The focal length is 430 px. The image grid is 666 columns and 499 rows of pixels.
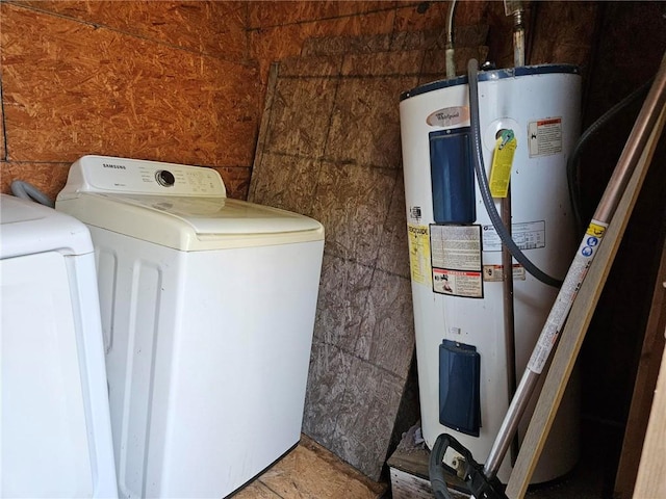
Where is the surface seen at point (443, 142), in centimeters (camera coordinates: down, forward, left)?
(-28, 113, -29)

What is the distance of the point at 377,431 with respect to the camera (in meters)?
1.56

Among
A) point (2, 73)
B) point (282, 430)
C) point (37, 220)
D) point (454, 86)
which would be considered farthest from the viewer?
point (282, 430)

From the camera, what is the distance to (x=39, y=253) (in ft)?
2.89

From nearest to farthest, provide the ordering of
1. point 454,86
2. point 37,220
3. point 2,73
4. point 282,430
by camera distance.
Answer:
point 37,220, point 454,86, point 2,73, point 282,430

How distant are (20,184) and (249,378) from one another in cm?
95

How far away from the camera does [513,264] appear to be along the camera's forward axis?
1121 millimetres

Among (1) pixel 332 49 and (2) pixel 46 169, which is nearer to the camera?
(2) pixel 46 169

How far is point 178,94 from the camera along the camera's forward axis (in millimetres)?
1797

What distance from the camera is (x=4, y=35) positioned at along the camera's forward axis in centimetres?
131

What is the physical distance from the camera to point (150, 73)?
1.69 metres

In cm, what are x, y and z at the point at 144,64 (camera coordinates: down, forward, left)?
(-71, 166, 73)

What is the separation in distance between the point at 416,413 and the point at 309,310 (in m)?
0.57

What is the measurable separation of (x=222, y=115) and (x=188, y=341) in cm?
120

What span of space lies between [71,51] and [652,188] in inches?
77.6

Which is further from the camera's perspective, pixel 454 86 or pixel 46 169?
pixel 46 169

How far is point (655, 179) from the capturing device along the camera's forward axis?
54.1 inches

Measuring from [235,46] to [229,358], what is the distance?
1476 millimetres

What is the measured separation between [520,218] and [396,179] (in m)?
0.58

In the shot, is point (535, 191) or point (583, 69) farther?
point (583, 69)

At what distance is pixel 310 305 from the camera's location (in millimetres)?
1595

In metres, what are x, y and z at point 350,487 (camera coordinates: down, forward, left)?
(0.84, 1.51, -0.06)

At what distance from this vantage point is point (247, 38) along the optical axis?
2.07 m
